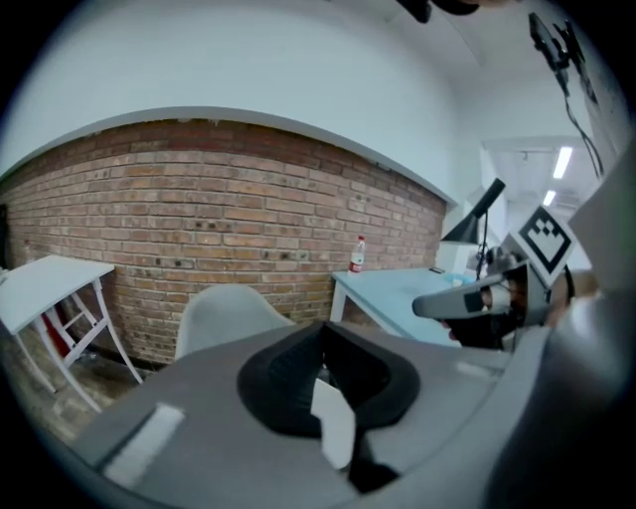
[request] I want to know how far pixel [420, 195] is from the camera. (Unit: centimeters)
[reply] About 105.0 centimeters from the camera.
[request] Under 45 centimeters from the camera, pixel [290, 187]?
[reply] no
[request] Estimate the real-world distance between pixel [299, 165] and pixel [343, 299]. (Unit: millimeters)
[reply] The distance is about 752 millimeters.
